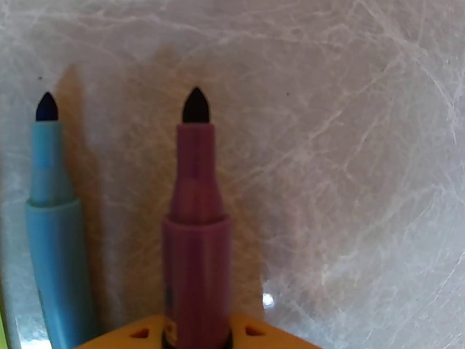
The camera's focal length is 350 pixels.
In the camera view, does sliding the purple pen @ (197,223) away from the teal pen @ (54,214) mean moving it left or right? -> right
If every pixel's x is replaced by image width minus x, does the teal pen @ (54,214) then sit to the right or left of the purple pen @ (197,223)? -> right
